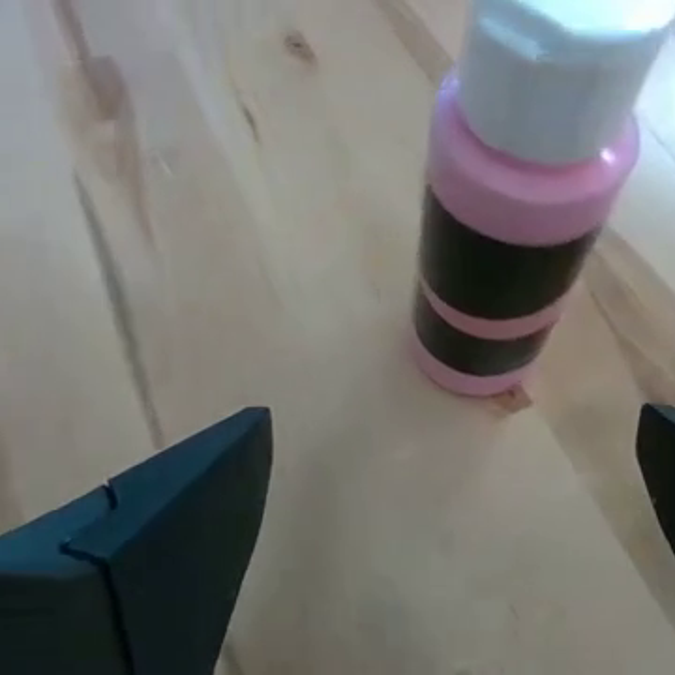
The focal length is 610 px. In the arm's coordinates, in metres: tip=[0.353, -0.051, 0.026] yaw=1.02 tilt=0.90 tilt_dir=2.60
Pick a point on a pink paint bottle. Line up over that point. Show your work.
Pink paint bottle: pixel (529, 225)
Spot straight below the gripper: (458, 497)
Offset right in the image ≈ 0.008 m
Offset up in the image ≈ 0.024 m
Image right, in the arm's axes = (cos(yaw), sin(yaw)) = (cos(1.02), sin(1.02)) = (0.523, 0.852)
Image up, in the arm's axes = (-sin(yaw), cos(yaw)) = (-0.852, 0.523)
Move = offset right × image right + offset up × image up = 0.008 × (0.523, 0.852) + 0.024 × (-0.852, 0.523) = (-0.016, 0.019) m
Target = tip + move = (0.353, -0.051) + (-0.016, 0.019) = (0.337, -0.032) m
Length of the move = √((-0.016)² + 0.019²) = 0.025 m
Lined up before moving (within 0.02 m)? 0.025 ≥ 0.02, so no
